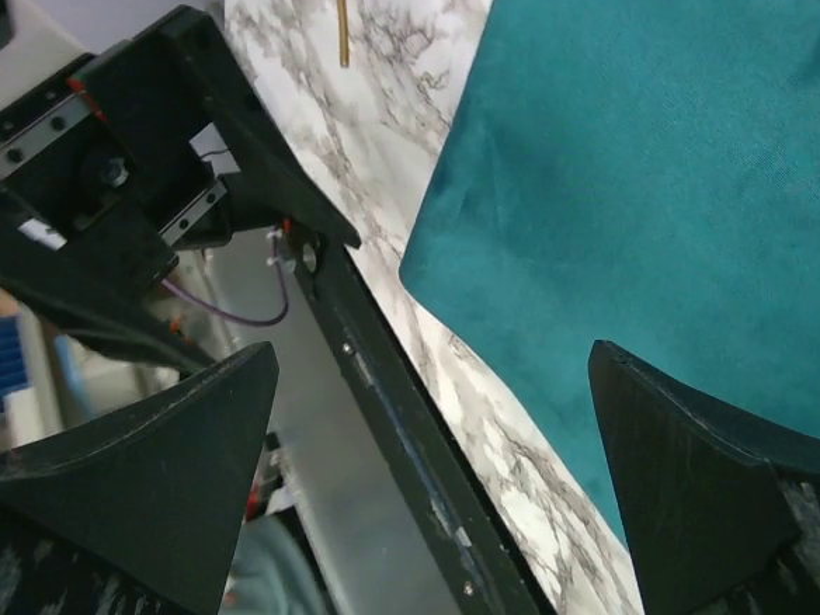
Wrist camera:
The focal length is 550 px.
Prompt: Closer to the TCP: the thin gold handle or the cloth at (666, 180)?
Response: cloth

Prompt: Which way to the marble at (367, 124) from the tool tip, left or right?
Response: left

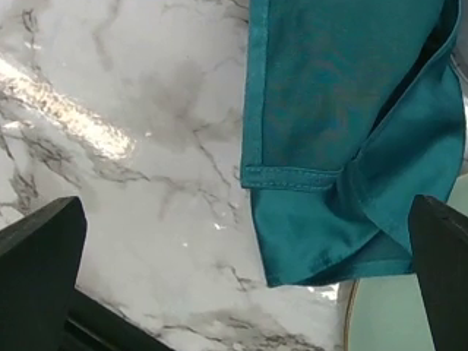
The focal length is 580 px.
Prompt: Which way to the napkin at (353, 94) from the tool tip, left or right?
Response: right

